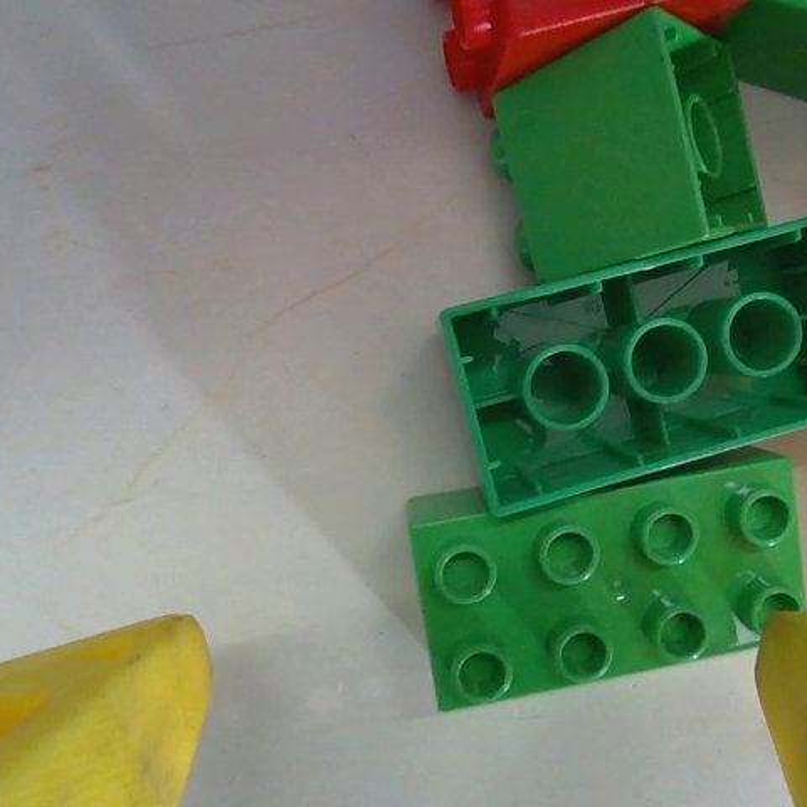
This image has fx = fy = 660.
**If someone meant to list the green lego located at (666,570) and the red lego located at (498,41) from left to right but mistakenly went right to left, which would they name first, the green lego located at (666,570) or the red lego located at (498,41)? Return JSON.**
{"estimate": "the green lego"}

**Viewing this photo on a small screen that starts at the top and scrolls down, which of the red lego located at (498,41) or the green lego located at (666,570) comes into view last? Return JSON.**
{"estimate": "the green lego"}

**Turning the camera which way, left or right, would fail to move the green lego located at (666,570) toward the centre of the frame? Return JSON.**
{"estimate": "left"}

**Working up from the photo's lower edge, would the green lego located at (666,570) be met sooner than the red lego located at (498,41)? Return JSON.**
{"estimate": "yes"}

